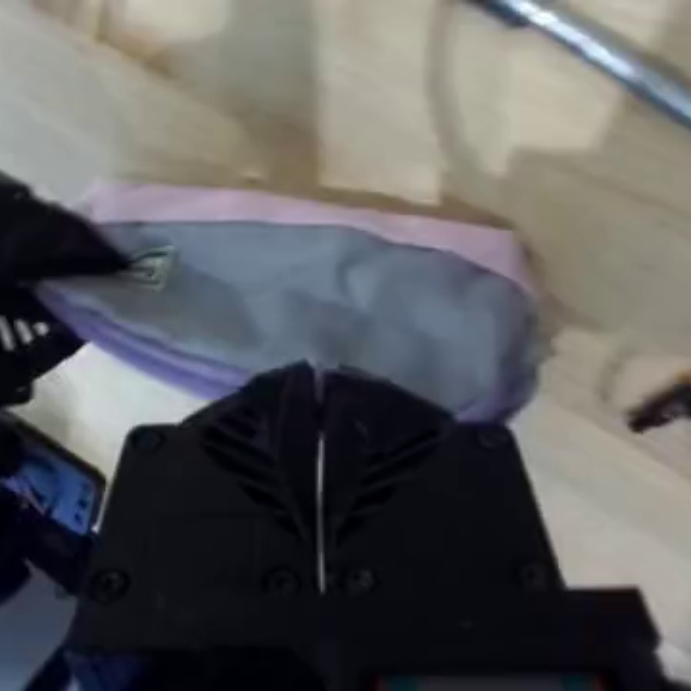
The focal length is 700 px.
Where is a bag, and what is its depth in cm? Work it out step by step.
Position in the image: (344, 288)
Opposite edges: (49, 280), (541, 320)
Span in pixels = sqrt((541 - 49)^2 + (320 - 280)^2) = 494 px
True span ≈ 18.8 cm
Depth = focal length * true span / span in pixels = 700 * 18.8 / 494 = 26.6 cm
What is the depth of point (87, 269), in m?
0.283
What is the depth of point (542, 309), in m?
0.291
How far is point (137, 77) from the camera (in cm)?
31.6
